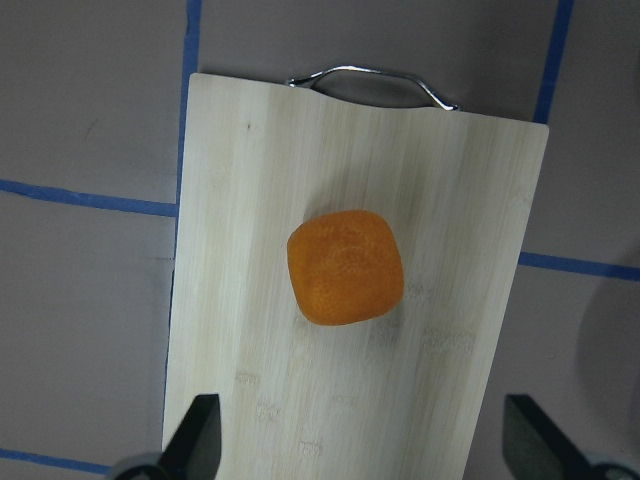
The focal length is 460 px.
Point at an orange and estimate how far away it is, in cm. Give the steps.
Position in the image: (345, 264)
Opposite edges: (333, 213), (357, 321)
Size in the image = √((357 - 333)² + (321 - 213)²) = 111 px
Physical size ≈ 6.7 cm
Depth = focal length × physical size / size in the image = 460 × 6.7 / 111 = 27.8 cm
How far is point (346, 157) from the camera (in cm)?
31.7
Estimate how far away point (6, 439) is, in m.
0.398
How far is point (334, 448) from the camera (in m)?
0.369
